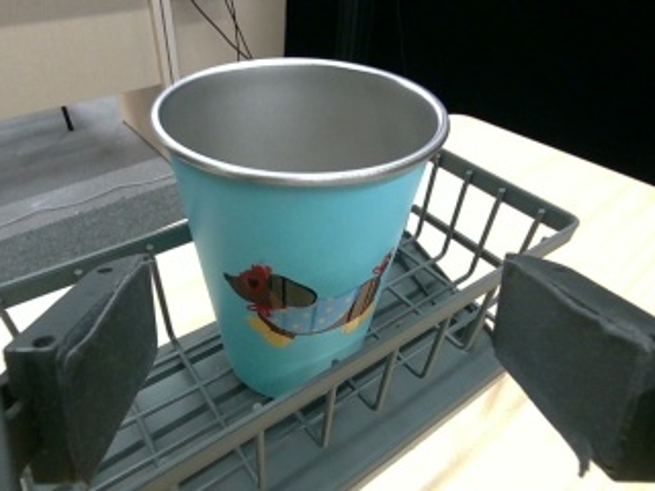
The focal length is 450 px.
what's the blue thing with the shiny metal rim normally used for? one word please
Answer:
drinking
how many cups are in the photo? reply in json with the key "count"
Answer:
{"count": 1}
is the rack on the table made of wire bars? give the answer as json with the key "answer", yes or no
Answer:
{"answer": "yes"}
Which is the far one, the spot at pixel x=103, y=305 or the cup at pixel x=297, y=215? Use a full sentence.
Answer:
As for the spot at pixel x=103, y=305 and the cup at pixel x=297, y=215, the farther away is the cup at pixel x=297, y=215.
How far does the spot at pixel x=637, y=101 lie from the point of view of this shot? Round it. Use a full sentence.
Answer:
Measured from the camera, the spot at pixel x=637, y=101 is 0.85 m away.
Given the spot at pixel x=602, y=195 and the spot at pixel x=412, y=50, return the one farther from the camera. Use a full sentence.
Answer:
Of the pair the spot at pixel x=602, y=195 and the spot at pixel x=412, y=50, the one farther out is the spot at pixel x=412, y=50.
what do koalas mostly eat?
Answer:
eucalyptus leaves
